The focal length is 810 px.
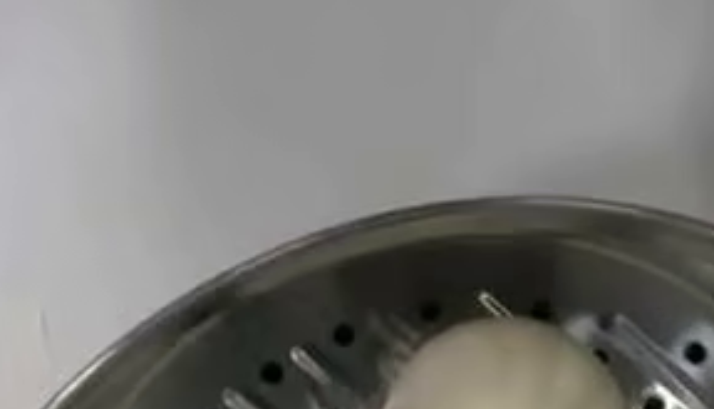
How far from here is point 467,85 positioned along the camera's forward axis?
1.342ft

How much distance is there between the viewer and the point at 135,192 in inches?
15.63

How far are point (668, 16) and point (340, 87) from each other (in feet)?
0.571

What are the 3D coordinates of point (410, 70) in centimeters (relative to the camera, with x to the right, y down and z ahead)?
(2.7, -6.5, 40.8)

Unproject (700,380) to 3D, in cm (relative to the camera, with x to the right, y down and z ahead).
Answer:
(11.3, 5.8, 25.3)

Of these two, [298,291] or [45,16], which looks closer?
[298,291]

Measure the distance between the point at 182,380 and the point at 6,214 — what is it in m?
0.191

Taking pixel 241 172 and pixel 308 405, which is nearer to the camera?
pixel 308 405

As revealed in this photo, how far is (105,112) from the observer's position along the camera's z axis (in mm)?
399

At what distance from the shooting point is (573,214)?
0.186 m

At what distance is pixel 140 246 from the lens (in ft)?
1.297

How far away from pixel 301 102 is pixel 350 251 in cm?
22.4

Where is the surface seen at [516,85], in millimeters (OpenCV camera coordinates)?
(81, -59, 411)

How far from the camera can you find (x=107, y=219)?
396 millimetres

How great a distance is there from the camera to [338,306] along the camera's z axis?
0.817 feet

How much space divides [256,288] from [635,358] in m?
0.131

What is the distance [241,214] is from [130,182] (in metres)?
0.053

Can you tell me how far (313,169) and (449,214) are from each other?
22.0cm

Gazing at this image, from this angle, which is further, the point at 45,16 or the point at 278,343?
the point at 45,16

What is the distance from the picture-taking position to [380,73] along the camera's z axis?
40.7 centimetres

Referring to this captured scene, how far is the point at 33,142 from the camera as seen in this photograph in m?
0.397
